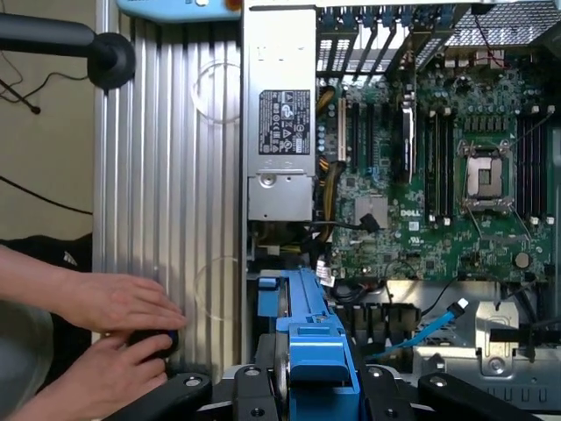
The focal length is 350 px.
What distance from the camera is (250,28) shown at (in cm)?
34.1

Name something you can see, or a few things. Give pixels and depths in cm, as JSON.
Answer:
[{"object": "ribbed grey panel", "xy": [176, 158], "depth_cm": 52.2}]

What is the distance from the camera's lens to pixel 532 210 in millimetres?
467

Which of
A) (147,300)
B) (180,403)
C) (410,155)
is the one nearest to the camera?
(180,403)

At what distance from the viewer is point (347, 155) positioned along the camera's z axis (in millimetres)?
485

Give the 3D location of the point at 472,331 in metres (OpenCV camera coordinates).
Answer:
(0.226, 0.137, 0.399)

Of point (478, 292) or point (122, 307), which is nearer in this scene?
point (122, 307)

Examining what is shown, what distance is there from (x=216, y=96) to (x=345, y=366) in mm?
492

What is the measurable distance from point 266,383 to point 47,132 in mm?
1705

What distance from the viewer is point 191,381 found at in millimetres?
95

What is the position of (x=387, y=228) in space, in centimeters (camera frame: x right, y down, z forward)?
(15.0, 1.9, 48.1)

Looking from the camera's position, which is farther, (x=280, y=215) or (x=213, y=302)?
(x=213, y=302)

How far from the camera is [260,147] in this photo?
13.44 inches

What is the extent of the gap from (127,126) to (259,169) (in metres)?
0.296

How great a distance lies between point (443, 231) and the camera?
18.84 inches

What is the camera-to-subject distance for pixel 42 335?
57.7cm

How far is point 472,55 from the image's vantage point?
45.2 cm

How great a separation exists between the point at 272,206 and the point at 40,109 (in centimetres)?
155.2
